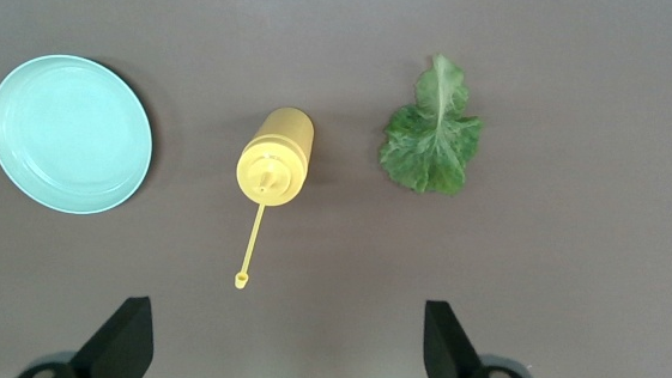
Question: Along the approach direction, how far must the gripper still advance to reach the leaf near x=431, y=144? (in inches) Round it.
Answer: 16in

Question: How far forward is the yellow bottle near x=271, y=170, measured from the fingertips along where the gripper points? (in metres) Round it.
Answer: 0.25m

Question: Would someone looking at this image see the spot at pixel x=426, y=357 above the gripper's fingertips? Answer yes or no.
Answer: no

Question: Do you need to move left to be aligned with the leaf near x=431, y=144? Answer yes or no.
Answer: no

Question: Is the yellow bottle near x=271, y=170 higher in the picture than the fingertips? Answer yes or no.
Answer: yes

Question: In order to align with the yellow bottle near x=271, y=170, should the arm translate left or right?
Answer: left

